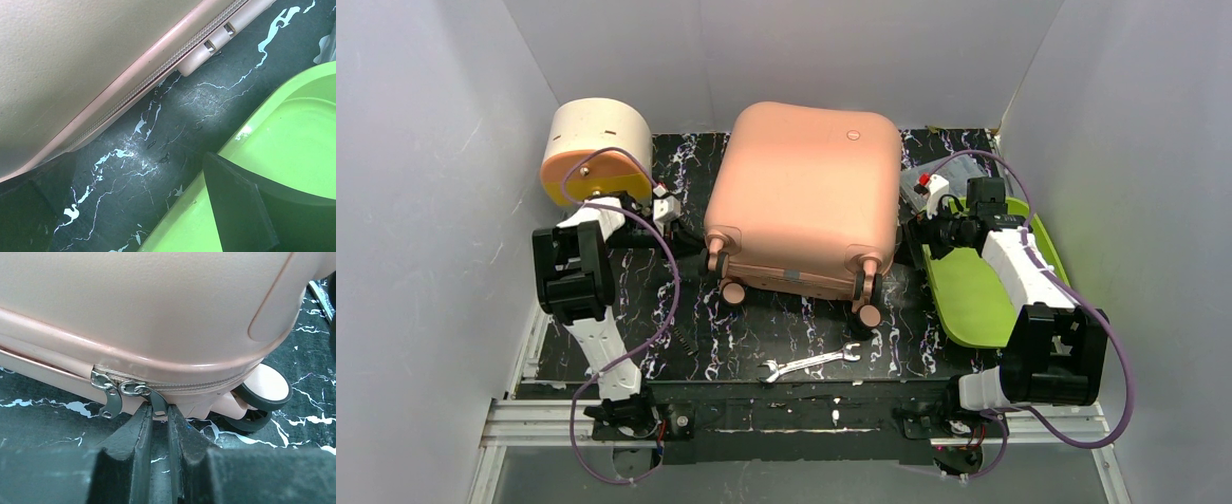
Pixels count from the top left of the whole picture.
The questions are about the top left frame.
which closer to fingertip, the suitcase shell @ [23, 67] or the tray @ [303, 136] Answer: the suitcase shell
